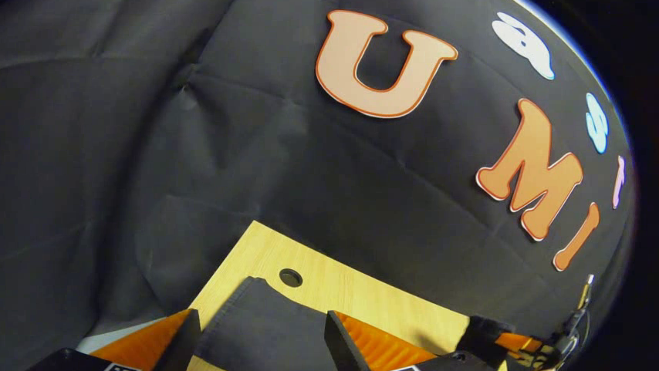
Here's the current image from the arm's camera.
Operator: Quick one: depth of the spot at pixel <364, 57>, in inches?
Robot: 21in
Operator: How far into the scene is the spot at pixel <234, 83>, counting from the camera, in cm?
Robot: 56cm
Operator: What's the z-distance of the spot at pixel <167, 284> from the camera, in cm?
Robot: 65cm
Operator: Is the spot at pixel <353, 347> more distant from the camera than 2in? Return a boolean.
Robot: true
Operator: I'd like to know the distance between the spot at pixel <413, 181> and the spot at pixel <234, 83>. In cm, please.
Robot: 54cm
